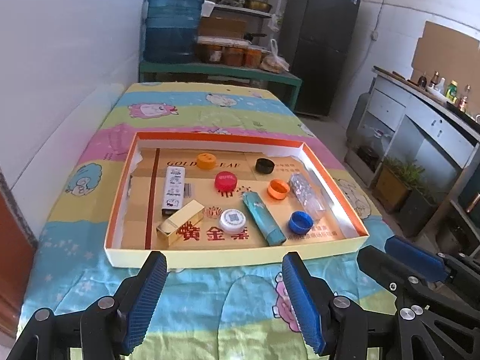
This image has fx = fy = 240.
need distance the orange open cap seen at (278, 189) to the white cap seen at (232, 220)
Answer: 10.6 cm
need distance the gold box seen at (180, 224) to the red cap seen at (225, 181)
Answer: 9.7 cm
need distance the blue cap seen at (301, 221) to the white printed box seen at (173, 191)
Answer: 16.5 cm
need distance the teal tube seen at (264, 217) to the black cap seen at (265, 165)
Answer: 13.2 cm
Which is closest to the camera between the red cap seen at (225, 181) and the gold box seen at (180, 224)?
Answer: the gold box
